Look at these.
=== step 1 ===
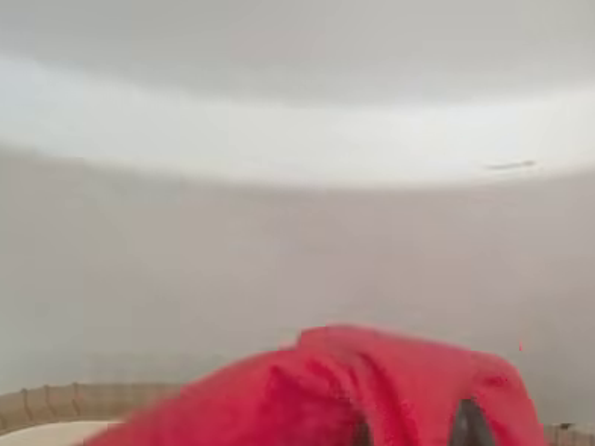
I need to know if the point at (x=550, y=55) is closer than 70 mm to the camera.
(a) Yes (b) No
b
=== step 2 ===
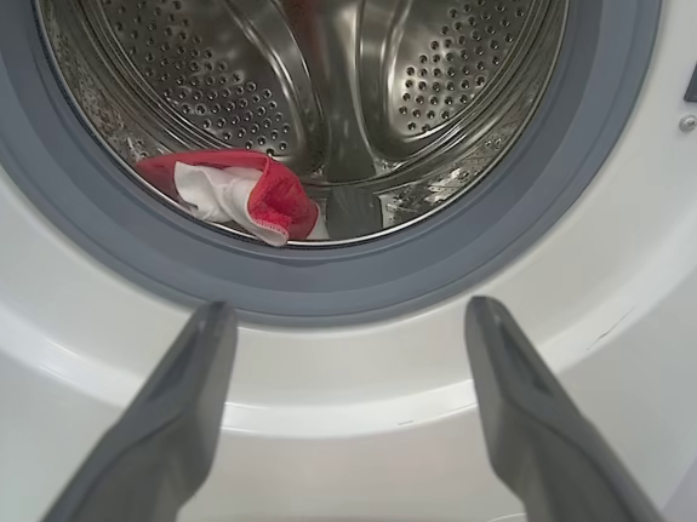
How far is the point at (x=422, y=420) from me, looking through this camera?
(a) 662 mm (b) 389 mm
b
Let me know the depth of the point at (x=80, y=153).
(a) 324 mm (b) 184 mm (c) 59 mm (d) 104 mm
a
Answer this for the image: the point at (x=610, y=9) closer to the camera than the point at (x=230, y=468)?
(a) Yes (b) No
a
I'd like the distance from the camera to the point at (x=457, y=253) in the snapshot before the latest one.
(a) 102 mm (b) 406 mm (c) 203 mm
c
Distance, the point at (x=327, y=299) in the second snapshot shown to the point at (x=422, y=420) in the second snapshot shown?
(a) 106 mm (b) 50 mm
a
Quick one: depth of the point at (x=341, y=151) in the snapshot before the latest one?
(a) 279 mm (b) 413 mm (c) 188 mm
c
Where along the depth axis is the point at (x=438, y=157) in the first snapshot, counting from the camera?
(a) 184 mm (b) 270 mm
a
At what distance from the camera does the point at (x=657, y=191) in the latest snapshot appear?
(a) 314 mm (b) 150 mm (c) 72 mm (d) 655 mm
a
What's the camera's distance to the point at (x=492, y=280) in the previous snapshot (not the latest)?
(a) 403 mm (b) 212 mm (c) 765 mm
b
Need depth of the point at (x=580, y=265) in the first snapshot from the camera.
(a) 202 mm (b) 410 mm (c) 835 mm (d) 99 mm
a
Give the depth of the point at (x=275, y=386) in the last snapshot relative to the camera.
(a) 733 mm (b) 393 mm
b
